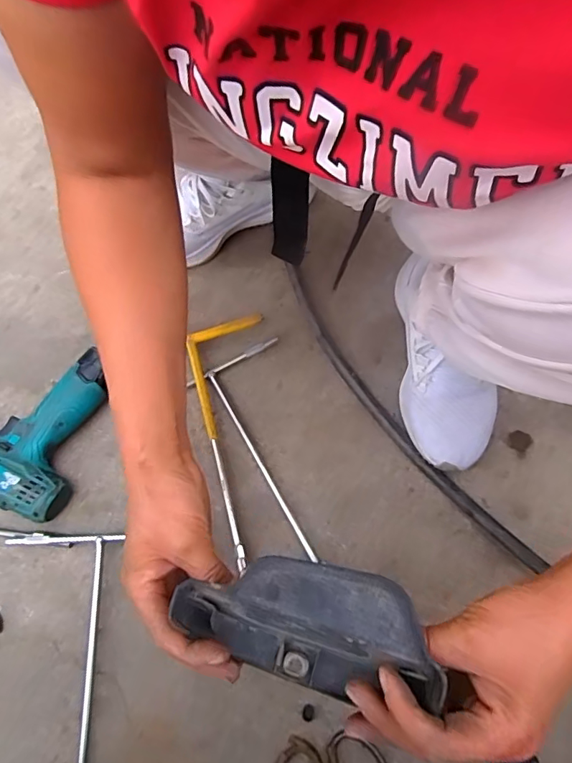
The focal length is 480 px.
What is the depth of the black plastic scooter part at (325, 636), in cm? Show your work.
Opposite edges: (169, 613), (445, 673)
Physical size ≈ 18.0 cm
Size in pixels = √((445 - 169)² + (673 - 613)²) = 282 px
Distance from the camera = focal length · physical size / size in pixels = 480 · 18.0 / 282 = 30.6 cm
